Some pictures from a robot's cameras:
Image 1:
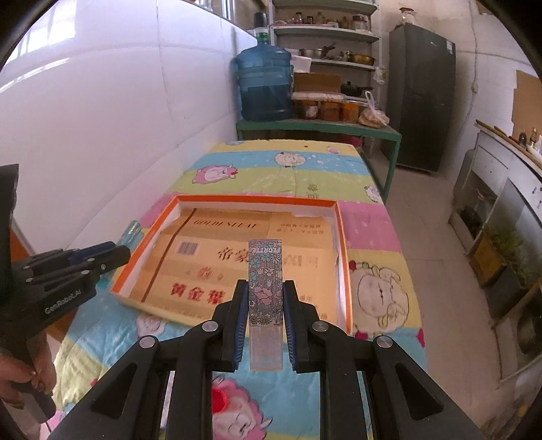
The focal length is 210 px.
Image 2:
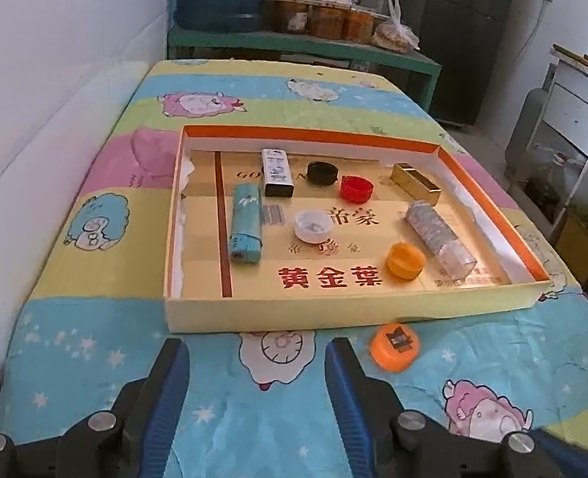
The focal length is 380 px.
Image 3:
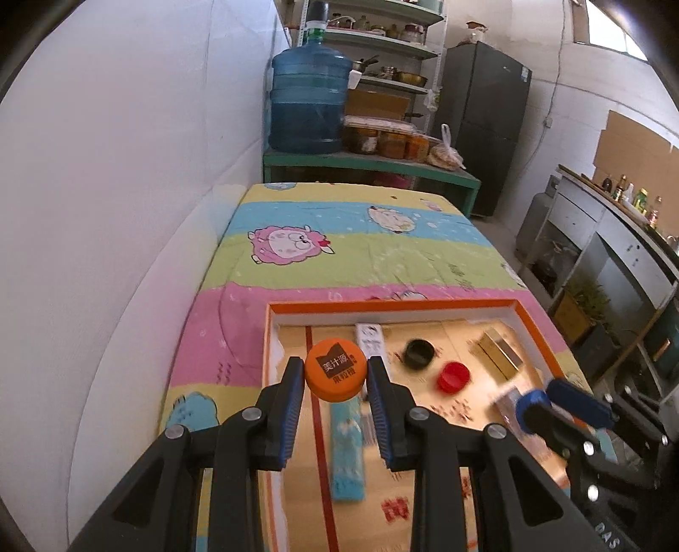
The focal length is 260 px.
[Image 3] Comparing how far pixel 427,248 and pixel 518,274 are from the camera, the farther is pixel 518,274.
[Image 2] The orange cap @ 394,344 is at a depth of 0.222 metres.
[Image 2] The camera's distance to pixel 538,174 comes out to 1.403 metres.
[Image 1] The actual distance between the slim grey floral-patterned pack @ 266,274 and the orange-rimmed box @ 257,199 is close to 0.256 metres.
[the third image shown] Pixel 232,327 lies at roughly 0.244 metres from the camera.
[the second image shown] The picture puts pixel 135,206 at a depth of 0.301 metres.
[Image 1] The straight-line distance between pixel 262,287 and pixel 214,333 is 0.046 metres.
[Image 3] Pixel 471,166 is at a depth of 1.615 metres.
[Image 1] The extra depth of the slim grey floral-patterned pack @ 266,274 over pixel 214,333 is 0.046 metres.
